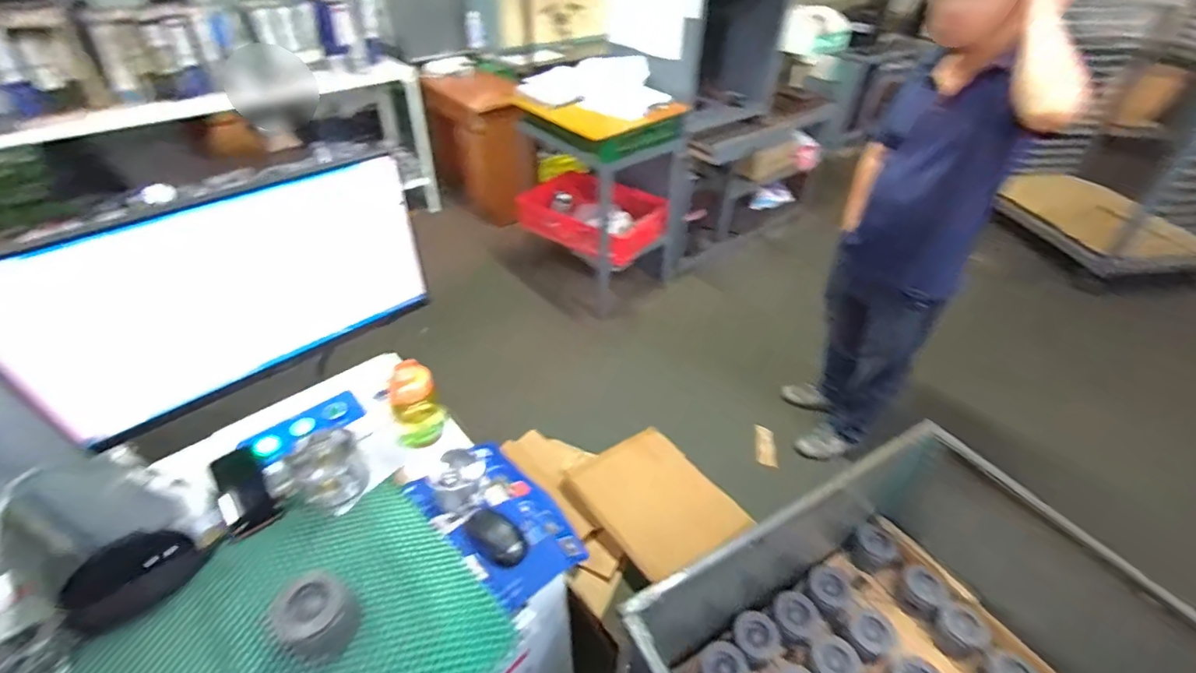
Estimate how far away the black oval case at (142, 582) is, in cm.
73.6
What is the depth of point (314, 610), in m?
0.653
